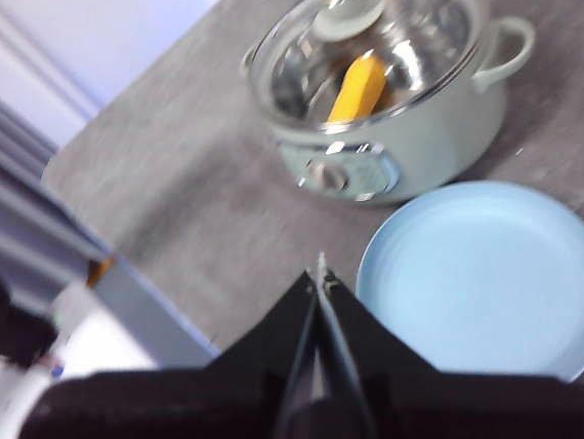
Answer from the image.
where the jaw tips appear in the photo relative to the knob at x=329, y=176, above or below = below
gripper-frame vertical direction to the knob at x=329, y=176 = down
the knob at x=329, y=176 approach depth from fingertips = 290 mm
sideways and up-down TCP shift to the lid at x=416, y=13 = 105 mm to the right, then 70 mm up
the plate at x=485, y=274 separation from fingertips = 309 mm
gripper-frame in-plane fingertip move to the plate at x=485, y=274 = 145 mm to the right, then 141 mm down
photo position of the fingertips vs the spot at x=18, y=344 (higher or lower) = higher
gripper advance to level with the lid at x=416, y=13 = 415 mm
